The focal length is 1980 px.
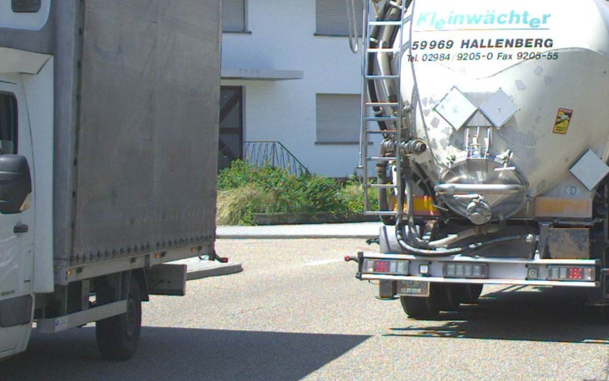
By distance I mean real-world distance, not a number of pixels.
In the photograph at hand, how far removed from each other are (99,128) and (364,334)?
19.9 ft

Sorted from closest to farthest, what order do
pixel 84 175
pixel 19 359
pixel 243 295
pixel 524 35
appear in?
pixel 19 359, pixel 84 175, pixel 524 35, pixel 243 295

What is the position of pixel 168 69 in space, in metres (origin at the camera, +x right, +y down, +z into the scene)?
(-1.06, -0.94, 15.58)

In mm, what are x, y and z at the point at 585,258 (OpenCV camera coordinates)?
(2617, 626, 18350)

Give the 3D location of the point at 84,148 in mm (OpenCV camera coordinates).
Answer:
(-1531, -289, 13898)

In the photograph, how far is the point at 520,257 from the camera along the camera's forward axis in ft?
61.8

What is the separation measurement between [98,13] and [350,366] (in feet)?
13.0

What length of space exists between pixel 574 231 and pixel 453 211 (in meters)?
1.18

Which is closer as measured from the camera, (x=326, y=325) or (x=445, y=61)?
(x=445, y=61)

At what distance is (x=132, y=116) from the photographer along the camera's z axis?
14.5 metres

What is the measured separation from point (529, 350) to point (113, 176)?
17.8ft

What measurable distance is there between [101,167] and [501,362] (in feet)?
14.8

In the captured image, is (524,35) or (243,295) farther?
(243,295)

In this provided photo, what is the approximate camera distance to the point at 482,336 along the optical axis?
1945 centimetres

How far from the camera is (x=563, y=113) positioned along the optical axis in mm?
18468

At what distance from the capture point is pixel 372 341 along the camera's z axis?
1865 cm

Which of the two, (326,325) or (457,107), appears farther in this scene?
(326,325)

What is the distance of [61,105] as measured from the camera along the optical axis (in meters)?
13.8

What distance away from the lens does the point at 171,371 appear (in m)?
15.4

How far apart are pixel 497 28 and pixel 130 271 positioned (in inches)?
203

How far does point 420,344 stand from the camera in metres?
18.4

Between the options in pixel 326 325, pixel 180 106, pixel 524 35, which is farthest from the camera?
pixel 326 325

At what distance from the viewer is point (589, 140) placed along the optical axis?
738 inches
